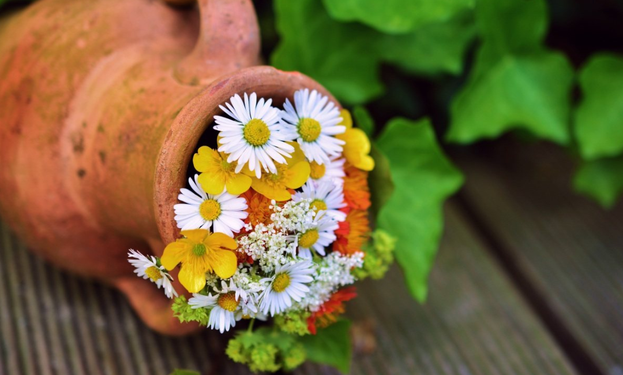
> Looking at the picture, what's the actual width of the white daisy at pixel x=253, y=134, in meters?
About 0.024 m
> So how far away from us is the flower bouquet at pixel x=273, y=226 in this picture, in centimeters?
About 21.9 cm
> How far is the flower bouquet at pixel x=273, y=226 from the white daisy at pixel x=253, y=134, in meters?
About 0.026 m
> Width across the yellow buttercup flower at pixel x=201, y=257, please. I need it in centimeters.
About 2.0 cm
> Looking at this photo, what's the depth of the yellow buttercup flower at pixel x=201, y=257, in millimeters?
About 216 mm
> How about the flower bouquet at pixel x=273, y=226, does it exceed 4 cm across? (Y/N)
Y
